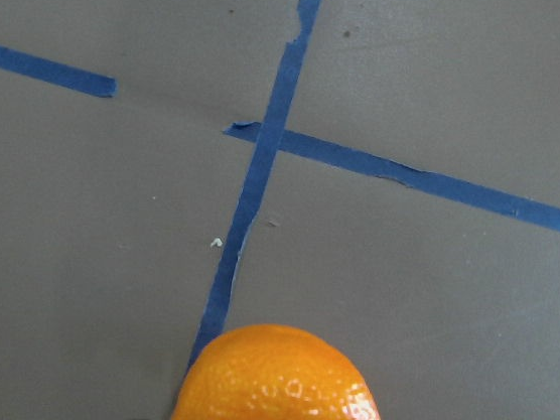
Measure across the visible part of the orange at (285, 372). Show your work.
Physical span ≈ 6.1 cm
Endpoints: (188, 372), (359, 372)
Span in pixels = 359 − 188 = 171 px
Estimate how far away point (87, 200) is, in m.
0.200
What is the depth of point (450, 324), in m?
0.197
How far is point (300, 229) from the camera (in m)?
0.201
